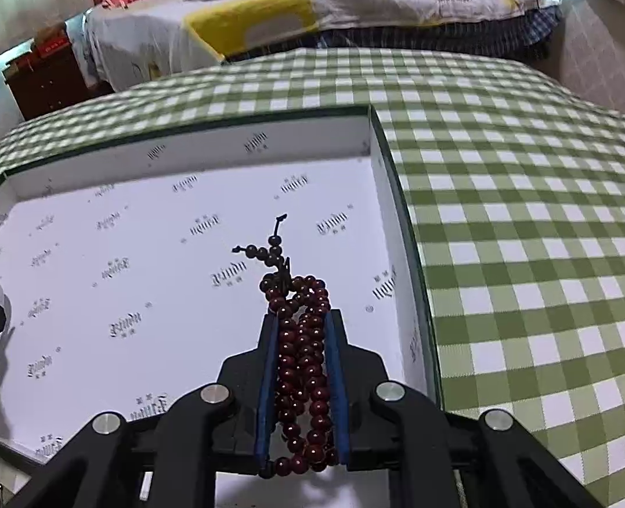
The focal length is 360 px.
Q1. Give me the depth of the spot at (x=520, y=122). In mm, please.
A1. 252 millimeters

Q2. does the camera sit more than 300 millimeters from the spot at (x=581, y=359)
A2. no

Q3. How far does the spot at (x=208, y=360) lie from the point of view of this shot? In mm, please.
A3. 143 millimeters

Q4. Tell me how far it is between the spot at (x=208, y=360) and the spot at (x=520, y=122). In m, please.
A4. 0.294 meters

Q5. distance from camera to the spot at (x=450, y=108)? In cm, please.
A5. 26.6 centimeters

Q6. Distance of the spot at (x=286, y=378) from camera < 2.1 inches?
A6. no

